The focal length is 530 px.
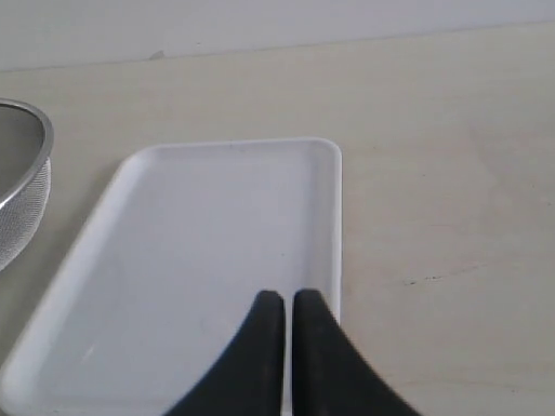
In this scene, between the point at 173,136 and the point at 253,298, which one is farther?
the point at 173,136

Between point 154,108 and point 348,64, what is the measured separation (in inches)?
8.30

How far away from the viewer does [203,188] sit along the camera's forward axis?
0.436 m

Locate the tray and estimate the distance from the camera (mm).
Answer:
(197, 260), 371 mm

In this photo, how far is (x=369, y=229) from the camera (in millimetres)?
374

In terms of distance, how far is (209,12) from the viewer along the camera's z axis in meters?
0.593

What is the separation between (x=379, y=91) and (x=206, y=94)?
180mm

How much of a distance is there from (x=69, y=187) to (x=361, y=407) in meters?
0.432

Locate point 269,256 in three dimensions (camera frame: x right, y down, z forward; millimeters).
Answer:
(-5, 33, 365)

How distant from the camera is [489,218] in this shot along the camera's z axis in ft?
1.208

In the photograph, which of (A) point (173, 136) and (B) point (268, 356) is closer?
(B) point (268, 356)

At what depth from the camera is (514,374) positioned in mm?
275

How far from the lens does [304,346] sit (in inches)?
3.65

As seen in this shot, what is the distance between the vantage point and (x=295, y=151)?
454mm

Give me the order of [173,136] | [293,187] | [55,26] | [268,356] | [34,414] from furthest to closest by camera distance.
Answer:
[55,26]
[173,136]
[293,187]
[34,414]
[268,356]

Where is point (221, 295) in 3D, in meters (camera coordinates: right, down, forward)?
(-0.036, 0.056, 0.343)

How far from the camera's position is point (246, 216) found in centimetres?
40.2

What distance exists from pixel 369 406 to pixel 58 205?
1.367 ft
